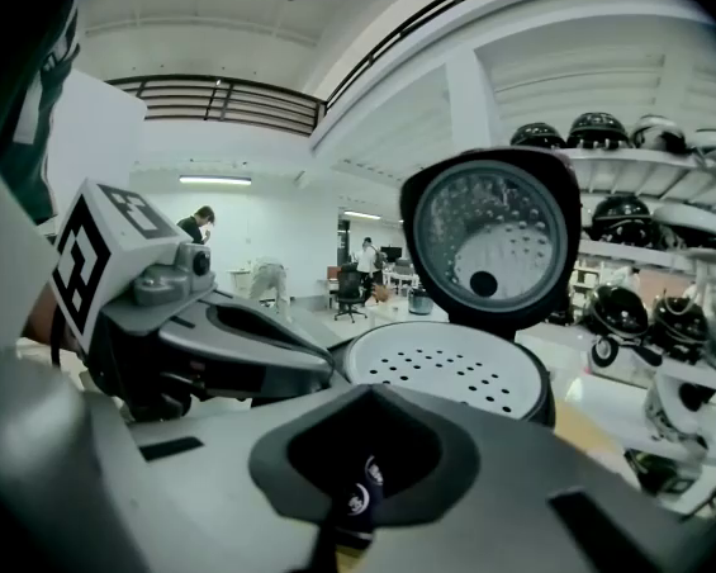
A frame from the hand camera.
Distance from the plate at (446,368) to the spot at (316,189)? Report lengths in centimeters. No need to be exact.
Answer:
444 cm
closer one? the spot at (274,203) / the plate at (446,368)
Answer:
the plate at (446,368)
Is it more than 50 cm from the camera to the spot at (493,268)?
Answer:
no
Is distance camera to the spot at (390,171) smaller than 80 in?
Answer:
no
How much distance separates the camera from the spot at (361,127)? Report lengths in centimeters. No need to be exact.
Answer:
165 cm
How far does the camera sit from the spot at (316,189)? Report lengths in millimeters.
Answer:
3922 mm
